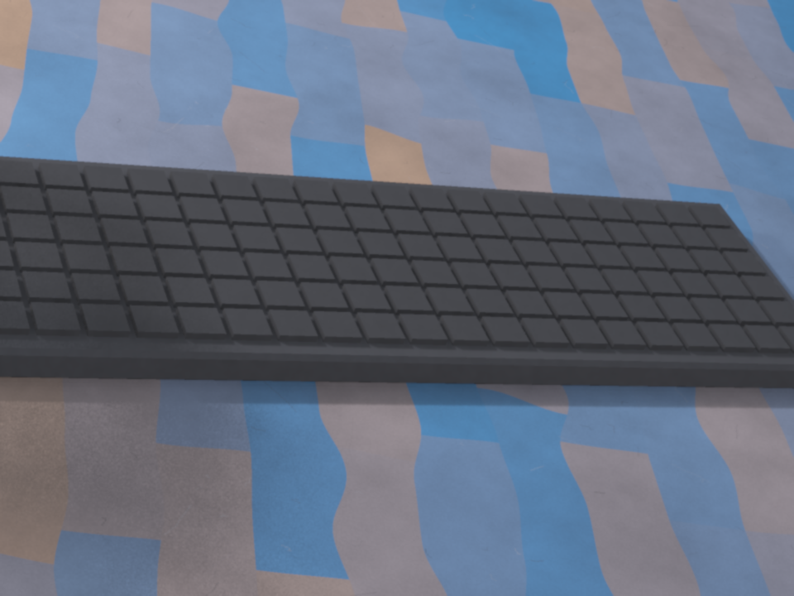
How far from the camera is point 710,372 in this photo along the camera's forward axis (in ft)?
2.527

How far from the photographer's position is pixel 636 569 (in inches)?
26.18

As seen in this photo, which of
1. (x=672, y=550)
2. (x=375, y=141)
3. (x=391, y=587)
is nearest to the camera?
(x=391, y=587)

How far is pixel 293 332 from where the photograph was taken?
27.32 inches

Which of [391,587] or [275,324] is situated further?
[275,324]

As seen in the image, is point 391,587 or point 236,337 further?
point 236,337

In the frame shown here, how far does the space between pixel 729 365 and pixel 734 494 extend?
0.239ft

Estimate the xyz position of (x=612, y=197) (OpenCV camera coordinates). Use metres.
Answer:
(0.105, -0.049, 0.864)

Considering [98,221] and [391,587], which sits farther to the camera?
[98,221]

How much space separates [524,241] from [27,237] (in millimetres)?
229

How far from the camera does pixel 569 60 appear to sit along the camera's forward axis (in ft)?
3.309

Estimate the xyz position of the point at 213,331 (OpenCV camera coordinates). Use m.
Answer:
(-0.070, 0.013, 0.680)

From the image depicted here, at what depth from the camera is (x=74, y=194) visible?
727 mm

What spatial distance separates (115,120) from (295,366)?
189 millimetres

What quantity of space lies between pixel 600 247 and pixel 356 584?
10.17 inches

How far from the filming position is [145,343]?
0.666m

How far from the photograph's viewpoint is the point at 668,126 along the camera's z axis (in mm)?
978

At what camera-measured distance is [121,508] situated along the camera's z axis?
24.10 inches

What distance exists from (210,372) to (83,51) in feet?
0.808

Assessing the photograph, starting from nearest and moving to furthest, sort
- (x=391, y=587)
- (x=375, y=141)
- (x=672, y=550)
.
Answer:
(x=391, y=587), (x=672, y=550), (x=375, y=141)

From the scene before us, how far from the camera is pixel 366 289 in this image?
733mm

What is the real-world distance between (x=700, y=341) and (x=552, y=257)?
3.00 inches

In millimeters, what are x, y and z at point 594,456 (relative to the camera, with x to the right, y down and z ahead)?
(80, 64, 714)
